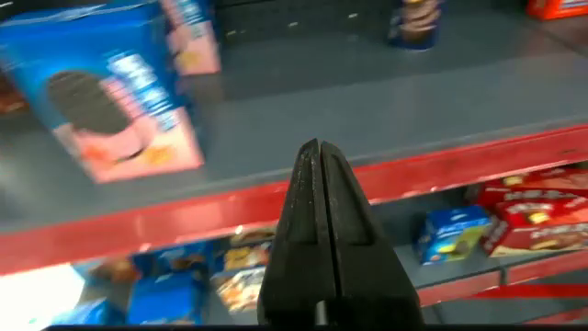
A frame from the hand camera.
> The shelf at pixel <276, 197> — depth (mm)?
~298mm
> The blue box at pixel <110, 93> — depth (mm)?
~242mm
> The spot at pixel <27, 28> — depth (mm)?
~208mm
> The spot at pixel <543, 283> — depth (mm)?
~1003mm
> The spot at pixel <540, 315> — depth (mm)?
~948mm
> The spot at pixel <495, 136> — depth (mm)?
~314mm
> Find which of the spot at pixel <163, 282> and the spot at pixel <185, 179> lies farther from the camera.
The spot at pixel <163, 282>
